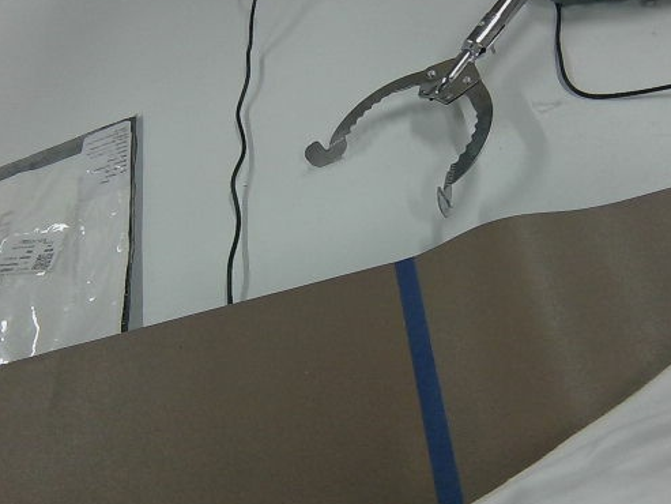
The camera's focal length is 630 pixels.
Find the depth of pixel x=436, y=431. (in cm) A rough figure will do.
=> roughly 28 cm
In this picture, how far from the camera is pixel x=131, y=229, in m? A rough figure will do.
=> roughly 0.51 m
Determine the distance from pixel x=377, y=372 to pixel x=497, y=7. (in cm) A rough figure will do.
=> roughly 26 cm
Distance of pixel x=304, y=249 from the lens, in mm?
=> roughly 435 mm
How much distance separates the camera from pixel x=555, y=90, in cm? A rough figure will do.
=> roughly 42 cm
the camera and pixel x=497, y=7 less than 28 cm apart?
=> no
